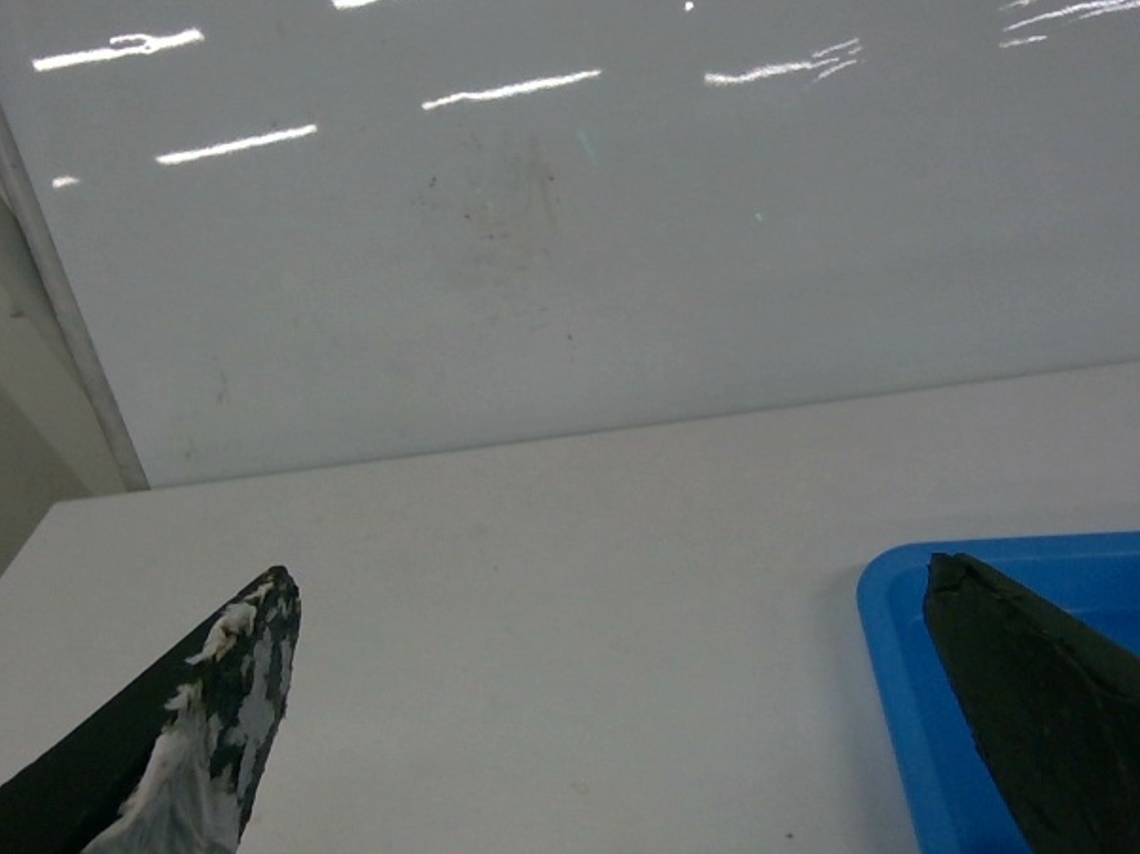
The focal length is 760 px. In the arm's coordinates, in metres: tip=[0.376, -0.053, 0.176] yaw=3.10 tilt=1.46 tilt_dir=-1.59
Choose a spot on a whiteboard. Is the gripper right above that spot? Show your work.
Whiteboard: at (396, 199)
Where the gripper would land: below the image
Gap right in the image ≈ -0.126 m
Gap up in the image ≈ 0.419 m
Image right, in the arm's axes = (cos(yaw), sin(yaw)) = (cos(3.10), sin(3.10)) = (-0.999, 0.042)
Image up, in the arm's axes = (-sin(yaw), cos(yaw)) = (-0.042, -0.999)
Move = gap right × image right + gap up × image up = -0.126 × (-0.999, 0.042) + 0.419 × (-0.042, -0.999) = (0.108, -0.424) m
New position = tip + move = (0.376, -0.053) + (0.108, -0.424) = (0.484, -0.477) m
Length of the move = √(0.108² + (-0.424)²) = 0.438 m
Lined up (within 0.02 m)? 0.438 ≥ 0.02, so no
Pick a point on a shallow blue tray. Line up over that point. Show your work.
Shallow blue tray: at (1087, 574)
Where the gripper would land: below the image
Gap right in the image ≈ 0.196 m
Gap up in the image ≈ 0.163 m
Image right, in the arm's axes = (cos(yaw), sin(yaw)) = (cos(3.10), sin(3.10)) = (-0.999, 0.042)
Image up, in the arm's axes = (-sin(yaw), cos(yaw)) = (-0.042, -0.999)
Move = gap right × image right + gap up × image up = 0.196 × (-0.999, 0.042) + 0.163 × (-0.042, -0.999) = (-0.203, -0.155) m
New position = tip + move = (0.376, -0.053) + (-0.203, -0.155) = (0.173, -0.208) m
Length of the move = √((-0.203)² + (-0.155)²) = 0.255 m
Lined up before moving (within 0.02 m)? 0.255 ≥ 0.02, so no
